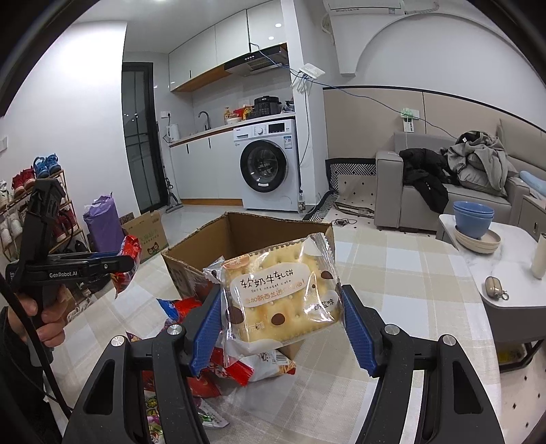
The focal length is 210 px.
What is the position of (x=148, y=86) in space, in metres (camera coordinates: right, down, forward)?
(-2.106, -2.346, 2.124)

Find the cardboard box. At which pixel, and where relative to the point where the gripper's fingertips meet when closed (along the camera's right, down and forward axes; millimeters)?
[239, 232], offset (-89, -45, 282)

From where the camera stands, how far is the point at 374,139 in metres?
2.131

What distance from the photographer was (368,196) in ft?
7.764

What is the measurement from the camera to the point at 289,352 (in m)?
0.214

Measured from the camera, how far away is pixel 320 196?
2339 millimetres

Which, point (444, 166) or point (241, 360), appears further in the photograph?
point (444, 166)

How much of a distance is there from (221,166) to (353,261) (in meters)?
2.521

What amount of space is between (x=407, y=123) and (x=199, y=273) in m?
2.530

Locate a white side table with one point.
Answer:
(512, 260)

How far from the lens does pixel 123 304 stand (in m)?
0.337

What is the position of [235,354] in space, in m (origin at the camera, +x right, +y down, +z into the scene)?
(-0.026, 0.065, 0.101)

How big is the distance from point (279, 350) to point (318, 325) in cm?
14.3

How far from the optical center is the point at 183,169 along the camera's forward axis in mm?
2867

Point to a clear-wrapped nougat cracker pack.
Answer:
(281, 294)

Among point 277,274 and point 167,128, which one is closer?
point 277,274

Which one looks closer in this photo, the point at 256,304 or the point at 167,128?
the point at 256,304

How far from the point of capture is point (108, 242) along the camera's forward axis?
4.199 feet

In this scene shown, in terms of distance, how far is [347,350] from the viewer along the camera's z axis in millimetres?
234

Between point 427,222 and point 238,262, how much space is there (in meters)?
1.730
